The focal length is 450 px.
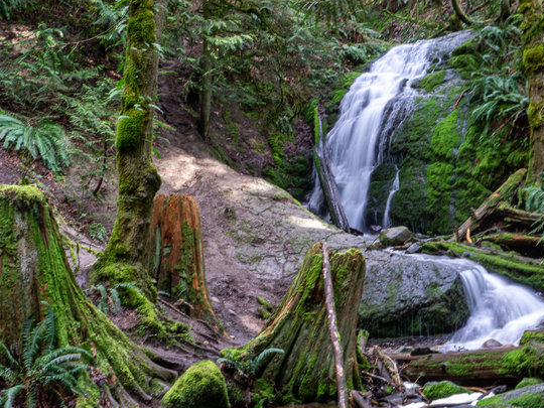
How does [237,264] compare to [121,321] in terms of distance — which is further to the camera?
[237,264]

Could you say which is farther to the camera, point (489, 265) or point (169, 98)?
point (169, 98)

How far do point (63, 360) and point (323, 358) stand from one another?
2.16 meters

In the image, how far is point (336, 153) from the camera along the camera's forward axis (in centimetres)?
1511

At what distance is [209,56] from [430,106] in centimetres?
674

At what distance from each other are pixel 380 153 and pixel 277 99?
4.21 meters

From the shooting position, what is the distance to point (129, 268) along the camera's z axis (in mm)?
5099

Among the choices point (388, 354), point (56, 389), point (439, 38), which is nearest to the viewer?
point (56, 389)

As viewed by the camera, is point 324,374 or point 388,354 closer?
point 324,374

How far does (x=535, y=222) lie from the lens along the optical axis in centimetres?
866

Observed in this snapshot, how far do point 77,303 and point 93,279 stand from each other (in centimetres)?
165

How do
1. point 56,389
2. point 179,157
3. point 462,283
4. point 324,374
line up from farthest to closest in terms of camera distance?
point 179,157
point 462,283
point 324,374
point 56,389

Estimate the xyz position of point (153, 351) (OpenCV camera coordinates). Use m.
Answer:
(-1.13, 1.41, 4.24)

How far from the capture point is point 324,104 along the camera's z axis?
1695 cm

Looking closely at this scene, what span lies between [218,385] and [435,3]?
621cm

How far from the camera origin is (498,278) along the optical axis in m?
8.22

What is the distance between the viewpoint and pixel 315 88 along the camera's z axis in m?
17.5

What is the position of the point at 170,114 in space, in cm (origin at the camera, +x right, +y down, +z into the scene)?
(-303, -267, 1342)

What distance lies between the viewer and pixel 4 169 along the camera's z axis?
26.8 ft

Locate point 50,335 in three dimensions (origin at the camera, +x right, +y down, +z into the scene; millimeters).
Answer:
(-1536, 916, 3036)

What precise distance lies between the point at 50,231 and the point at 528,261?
8061 mm

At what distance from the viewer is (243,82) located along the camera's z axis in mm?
15033

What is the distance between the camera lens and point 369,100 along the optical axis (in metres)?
15.8
